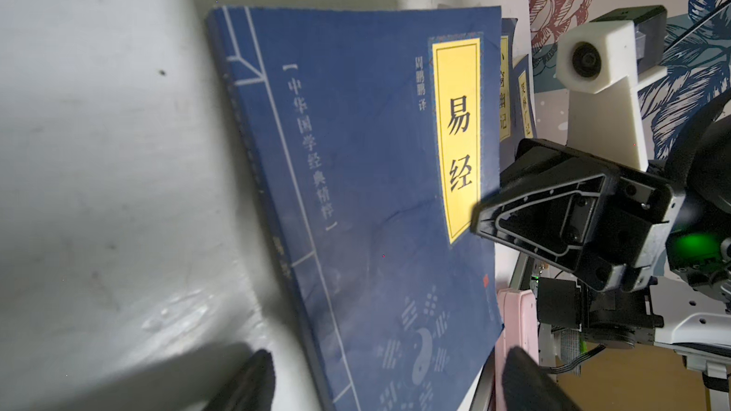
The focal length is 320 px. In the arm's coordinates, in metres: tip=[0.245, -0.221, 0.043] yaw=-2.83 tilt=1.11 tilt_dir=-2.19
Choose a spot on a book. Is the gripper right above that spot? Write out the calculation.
Book: pixel (365, 93)
Spot straight below the gripper: (327, 347)
Error right in the image: about 0.005 m
Error up in the image: about 0.080 m
Image right, in the arm's axes = (cos(yaw), sin(yaw)) = (cos(-2.83), sin(-2.83)) = (-0.952, -0.307)
Image up, in the arm's axes = (-sin(yaw), cos(yaw)) = (0.307, -0.952)
Move = error right * image right + error up * image up = 0.005 * (-0.952, -0.307) + 0.080 * (0.307, -0.952) = (0.020, -0.078) m
New position = tip + move = (0.245, -0.221) + (0.020, -0.078) = (0.265, -0.299) m
Length of the move = sqrt(0.020^2 + (-0.078)^2) = 0.081 m
Lined up (within 0.02 m)? 0.081 >= 0.02, so no
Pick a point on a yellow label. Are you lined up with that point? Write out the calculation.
Yellow label: pixel (455, 56)
Spot straight below the gripper: (327, 347)
Error right in the image: about 0.055 m
Error up in the image: about 0.109 m
Image right, in the arm's axes = (cos(yaw), sin(yaw)) = (cos(-2.83), sin(-2.83)) = (-0.952, -0.307)
Image up, in the arm's axes = (-sin(yaw), cos(yaw)) = (0.307, -0.952)
Move = error right * image right + error up * image up = 0.055 * (-0.952, -0.307) + 0.109 * (0.307, -0.952) = (-0.019, -0.121) m
New position = tip + move = (0.245, -0.221) + (-0.019, -0.121) = (0.226, -0.342) m
Length of the move = sqrt((-0.019)^2 + (-0.121)^2) = 0.122 m
Lined up (within 0.02 m)? 0.122 >= 0.02, so no
